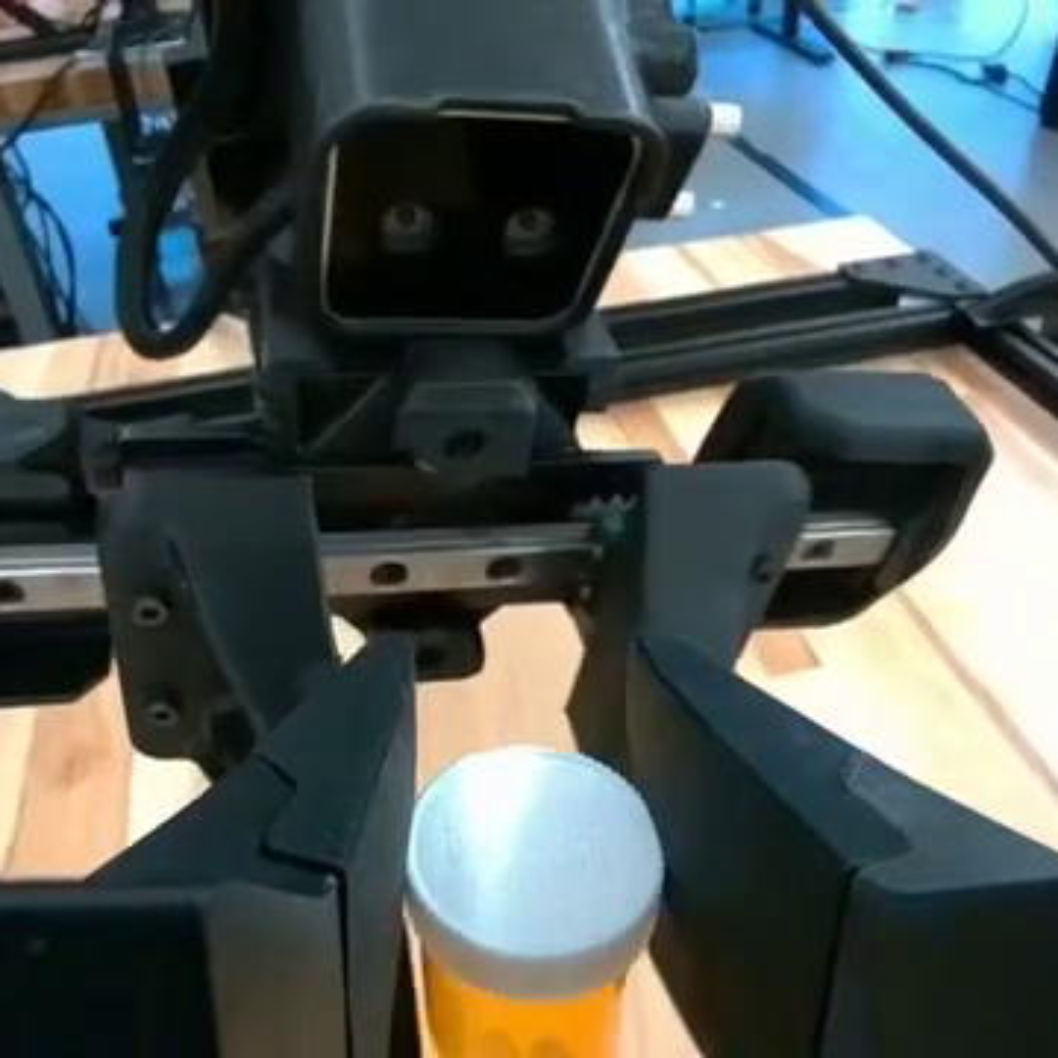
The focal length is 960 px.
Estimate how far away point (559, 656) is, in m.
0.381
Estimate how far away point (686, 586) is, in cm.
13.7
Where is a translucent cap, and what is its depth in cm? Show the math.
Position in the image: (536, 856)
Endpoints: (534, 747), (534, 997)
Size in pixels = 997 − 747 = 250 px
Actual size ≈ 2.4 cm
Distance from the camera = focal length × actual size / size in pixels = 960 × 2.4 / 250 = 9.2 cm
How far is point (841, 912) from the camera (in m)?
0.062
